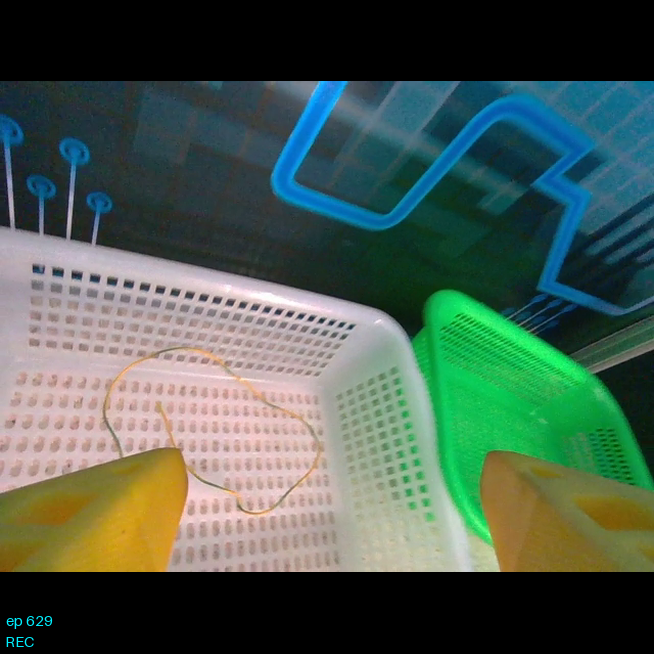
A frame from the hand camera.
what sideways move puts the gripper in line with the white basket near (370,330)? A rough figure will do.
34 mm right
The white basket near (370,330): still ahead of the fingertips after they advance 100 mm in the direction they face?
yes
